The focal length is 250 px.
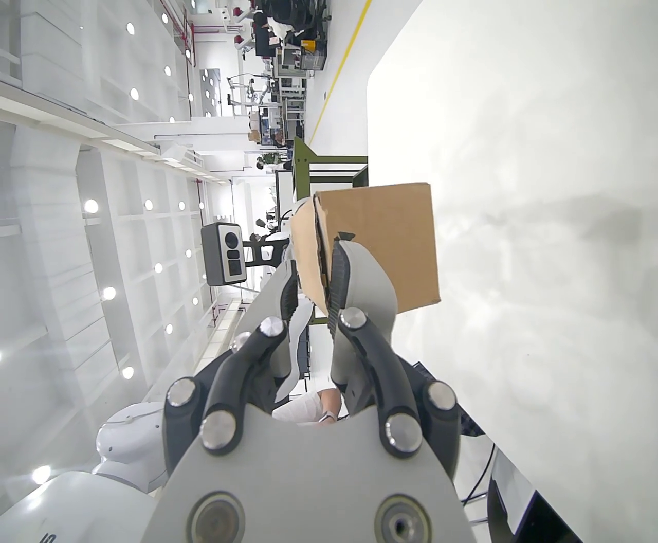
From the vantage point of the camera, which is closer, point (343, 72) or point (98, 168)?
point (343, 72)

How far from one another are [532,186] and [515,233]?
0.157 ft

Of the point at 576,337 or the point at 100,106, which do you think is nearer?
the point at 576,337

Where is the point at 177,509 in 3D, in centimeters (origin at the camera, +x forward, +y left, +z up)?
(4.6, 3.0, -5.0)

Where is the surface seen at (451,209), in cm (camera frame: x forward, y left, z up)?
(33.7, -17.7, 7.7)

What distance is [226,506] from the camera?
0.148 ft

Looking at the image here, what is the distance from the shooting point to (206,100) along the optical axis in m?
6.000

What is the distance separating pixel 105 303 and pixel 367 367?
5.814 m

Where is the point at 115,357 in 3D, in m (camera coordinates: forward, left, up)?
(4.193, 3.780, -1.680)

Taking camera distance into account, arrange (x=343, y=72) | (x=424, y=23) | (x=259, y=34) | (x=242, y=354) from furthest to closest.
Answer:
(x=259, y=34) > (x=343, y=72) > (x=424, y=23) > (x=242, y=354)

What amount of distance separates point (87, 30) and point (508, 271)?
656.4 centimetres

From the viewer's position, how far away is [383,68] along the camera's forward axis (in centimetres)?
47.9

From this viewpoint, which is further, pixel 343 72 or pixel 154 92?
pixel 154 92

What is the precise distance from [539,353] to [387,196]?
22.5cm

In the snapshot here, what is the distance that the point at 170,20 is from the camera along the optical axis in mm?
5305

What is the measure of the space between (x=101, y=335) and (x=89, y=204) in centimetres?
229.7

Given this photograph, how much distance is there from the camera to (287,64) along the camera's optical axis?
3367 mm

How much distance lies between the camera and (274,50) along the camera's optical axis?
126.38 inches

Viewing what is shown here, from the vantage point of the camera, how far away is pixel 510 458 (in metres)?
0.265

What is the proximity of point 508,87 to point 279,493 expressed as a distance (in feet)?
1.158

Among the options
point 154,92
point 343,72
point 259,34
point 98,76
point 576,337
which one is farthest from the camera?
point 154,92

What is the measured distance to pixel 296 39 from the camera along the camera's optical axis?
9.745 ft

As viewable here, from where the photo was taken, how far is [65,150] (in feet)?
11.931
